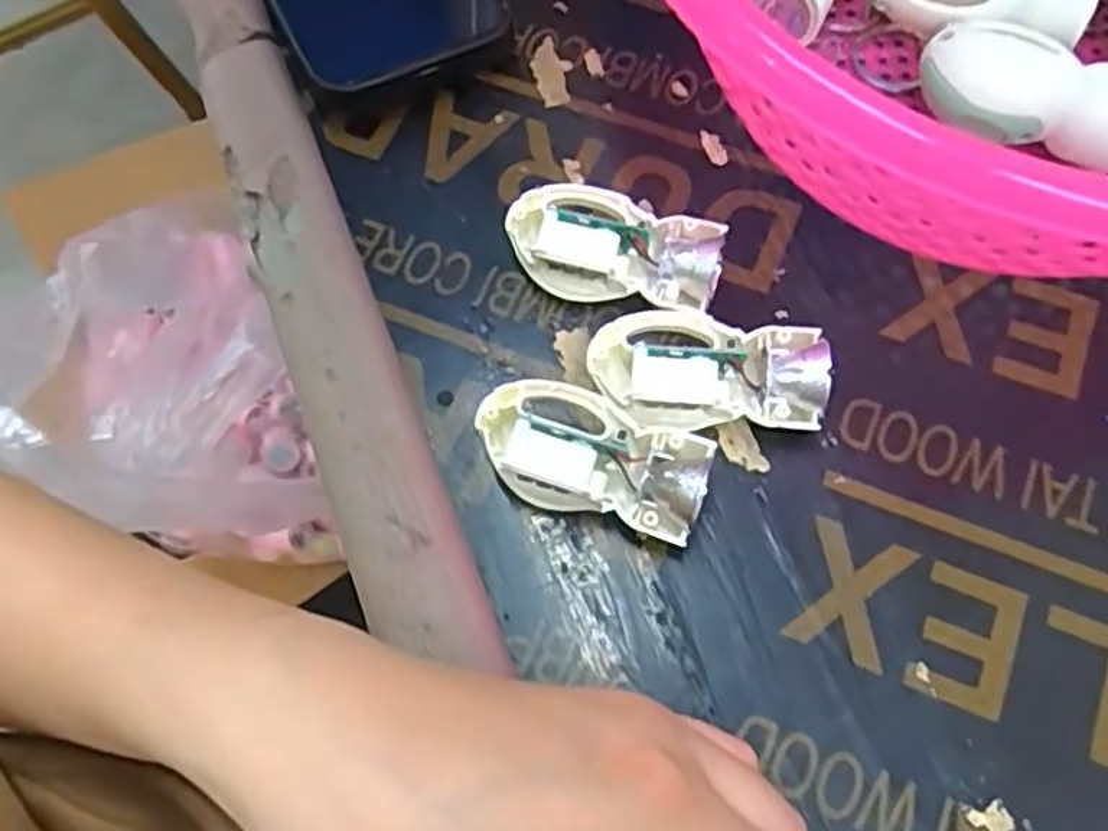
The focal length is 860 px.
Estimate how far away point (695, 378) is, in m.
0.240
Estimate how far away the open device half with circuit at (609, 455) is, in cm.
24.4
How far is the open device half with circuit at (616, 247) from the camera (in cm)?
26.8
